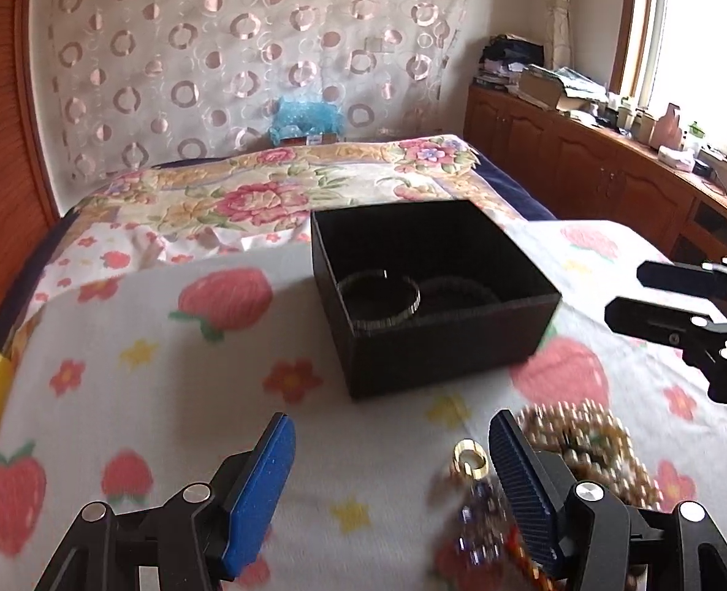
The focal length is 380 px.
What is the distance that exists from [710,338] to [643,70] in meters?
2.158

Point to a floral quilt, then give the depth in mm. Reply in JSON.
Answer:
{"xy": [247, 194], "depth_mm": 1076}

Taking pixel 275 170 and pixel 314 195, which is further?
pixel 275 170

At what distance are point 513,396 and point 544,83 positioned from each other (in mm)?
1812

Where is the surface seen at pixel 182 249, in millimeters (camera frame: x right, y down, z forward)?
(-439, -117, 836)

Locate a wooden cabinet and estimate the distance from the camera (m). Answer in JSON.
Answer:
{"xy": [609, 175], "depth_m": 1.233}

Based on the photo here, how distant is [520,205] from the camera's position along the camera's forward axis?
3.529 ft

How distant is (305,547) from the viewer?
5.67 inches

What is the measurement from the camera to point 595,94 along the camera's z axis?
4.461ft

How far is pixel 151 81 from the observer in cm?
148.1

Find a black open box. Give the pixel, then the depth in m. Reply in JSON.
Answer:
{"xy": [431, 298], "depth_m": 0.270}

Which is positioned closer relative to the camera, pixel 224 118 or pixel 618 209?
pixel 618 209

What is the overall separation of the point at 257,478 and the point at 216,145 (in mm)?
2103

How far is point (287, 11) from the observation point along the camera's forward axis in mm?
1499

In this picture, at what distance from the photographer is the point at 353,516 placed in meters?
0.157

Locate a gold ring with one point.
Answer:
[471,458]

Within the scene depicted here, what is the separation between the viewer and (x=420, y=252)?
0.970ft

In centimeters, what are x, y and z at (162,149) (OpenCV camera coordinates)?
(-109.6, -80.3, 173.2)

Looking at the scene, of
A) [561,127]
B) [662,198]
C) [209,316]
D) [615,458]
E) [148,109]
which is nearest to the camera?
[615,458]

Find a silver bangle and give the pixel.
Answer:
(379, 298)

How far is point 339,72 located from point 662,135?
1.619m

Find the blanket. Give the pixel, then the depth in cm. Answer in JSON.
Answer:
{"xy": [161, 427], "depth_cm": 18.8}

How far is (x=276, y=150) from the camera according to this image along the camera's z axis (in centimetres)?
131.4
